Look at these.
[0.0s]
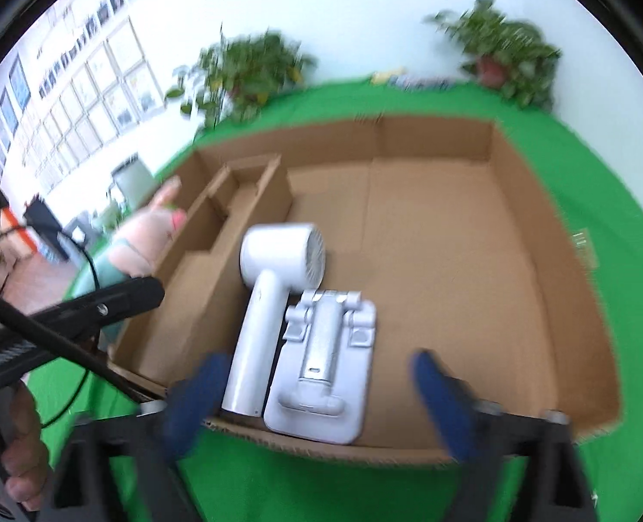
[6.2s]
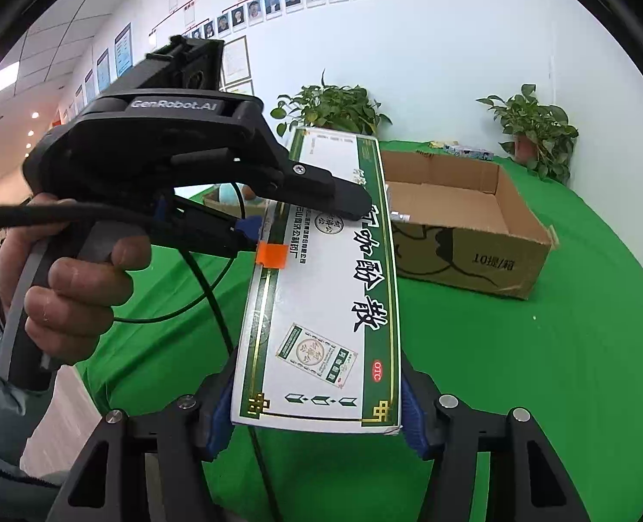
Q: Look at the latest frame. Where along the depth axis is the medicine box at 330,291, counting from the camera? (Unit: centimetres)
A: 11.2 centimeters
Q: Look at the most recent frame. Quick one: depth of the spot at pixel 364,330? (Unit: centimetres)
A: 10.4 centimeters
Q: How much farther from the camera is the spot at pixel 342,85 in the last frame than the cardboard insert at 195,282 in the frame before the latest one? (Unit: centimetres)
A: 97.1 centimeters
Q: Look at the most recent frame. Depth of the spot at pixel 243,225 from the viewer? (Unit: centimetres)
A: 16.5 centimeters
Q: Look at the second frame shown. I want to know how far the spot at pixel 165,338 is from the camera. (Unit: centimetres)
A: 23.6 centimeters
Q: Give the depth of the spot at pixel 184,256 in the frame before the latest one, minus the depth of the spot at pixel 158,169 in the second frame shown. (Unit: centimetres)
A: 13.7 centimeters
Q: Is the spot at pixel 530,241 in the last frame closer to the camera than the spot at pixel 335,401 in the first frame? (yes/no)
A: no
